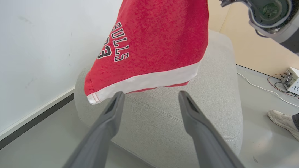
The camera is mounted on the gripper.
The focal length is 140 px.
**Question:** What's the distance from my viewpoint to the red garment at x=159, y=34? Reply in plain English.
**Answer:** The camera is separated from the red garment at x=159, y=34 by 20.5 centimetres.

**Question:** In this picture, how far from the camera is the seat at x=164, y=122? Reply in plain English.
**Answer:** The seat at x=164, y=122 is at a depth of 35.4 centimetres.

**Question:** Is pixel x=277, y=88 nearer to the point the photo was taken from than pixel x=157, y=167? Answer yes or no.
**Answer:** no

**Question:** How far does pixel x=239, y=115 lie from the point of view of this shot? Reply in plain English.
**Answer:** The distance between the lens and pixel x=239, y=115 is 39.0 centimetres.

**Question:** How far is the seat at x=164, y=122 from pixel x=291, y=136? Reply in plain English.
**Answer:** The seat at x=164, y=122 and pixel x=291, y=136 sit about 94.6 centimetres from each other.

